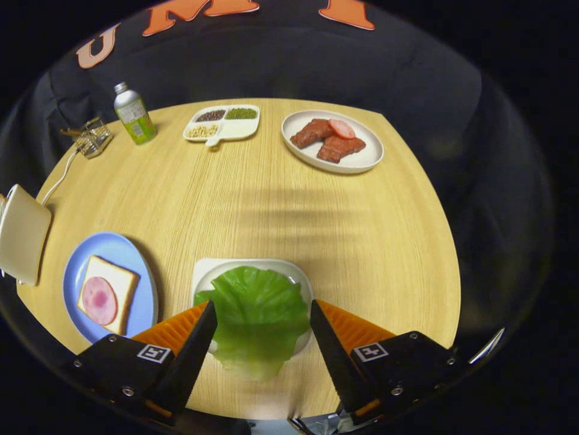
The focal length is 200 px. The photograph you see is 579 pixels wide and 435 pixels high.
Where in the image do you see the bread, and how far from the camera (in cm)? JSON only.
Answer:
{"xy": [118, 281], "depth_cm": 16.8}

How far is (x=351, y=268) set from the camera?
237 millimetres

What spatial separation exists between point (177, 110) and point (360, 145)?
1.717ft

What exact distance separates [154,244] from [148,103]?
0.671m

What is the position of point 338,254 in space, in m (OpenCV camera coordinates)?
(0.064, 0.053, 0.246)

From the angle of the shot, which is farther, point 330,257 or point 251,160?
point 251,160

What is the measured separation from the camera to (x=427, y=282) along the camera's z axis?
23.3 centimetres

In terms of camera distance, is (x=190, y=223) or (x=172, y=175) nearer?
(x=190, y=223)

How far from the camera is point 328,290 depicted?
219mm

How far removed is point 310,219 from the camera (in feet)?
0.887

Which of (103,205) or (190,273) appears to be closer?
(190,273)

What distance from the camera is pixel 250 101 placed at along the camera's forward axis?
47.4 centimetres

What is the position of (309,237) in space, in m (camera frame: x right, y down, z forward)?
(0.027, 0.030, 0.255)

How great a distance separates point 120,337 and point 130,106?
1.486 feet

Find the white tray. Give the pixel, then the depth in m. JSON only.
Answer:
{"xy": [204, 272], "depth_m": 0.209}

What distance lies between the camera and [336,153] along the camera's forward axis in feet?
1.080

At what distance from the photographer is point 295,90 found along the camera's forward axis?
0.458 m

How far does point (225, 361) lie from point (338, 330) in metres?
0.138
